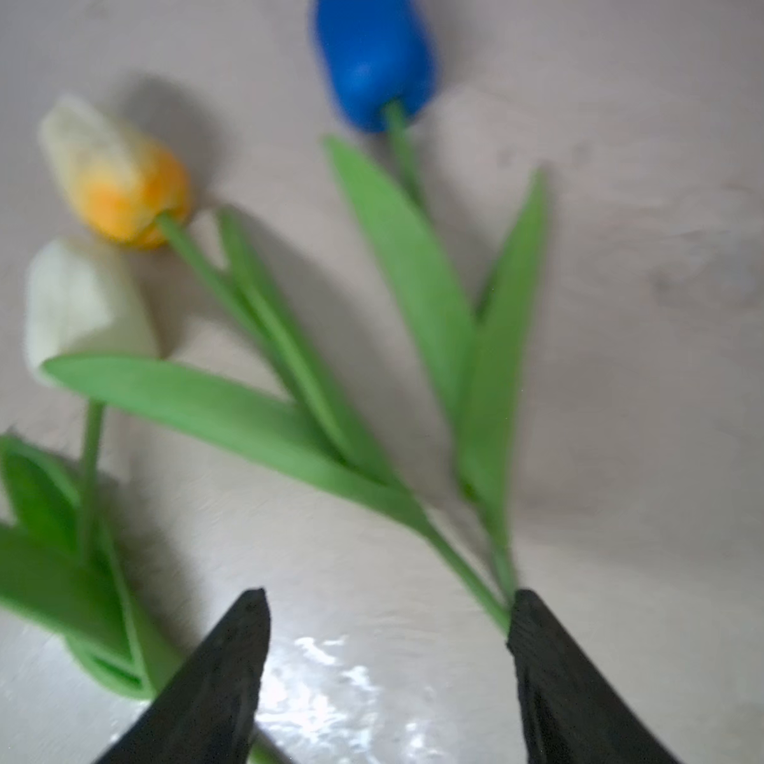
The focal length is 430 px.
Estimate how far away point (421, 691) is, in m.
0.139
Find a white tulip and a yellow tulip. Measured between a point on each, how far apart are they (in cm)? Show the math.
White tulip: at (81, 311), depth ≈ 12.2 cm
Yellow tulip: at (121, 185), depth ≈ 12.5 cm
Difference across the image ≈ 3.6 cm
Depth difference = 12.5 - 12.2 = 0.3 cm
Distance = √(difference across the image² + depth difference²) = √(3.6² + 0.3²) = 3.6 cm
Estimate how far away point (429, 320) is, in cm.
12.8
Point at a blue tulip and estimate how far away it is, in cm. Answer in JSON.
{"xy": [373, 65], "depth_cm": 12.0}
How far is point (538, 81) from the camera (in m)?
0.141
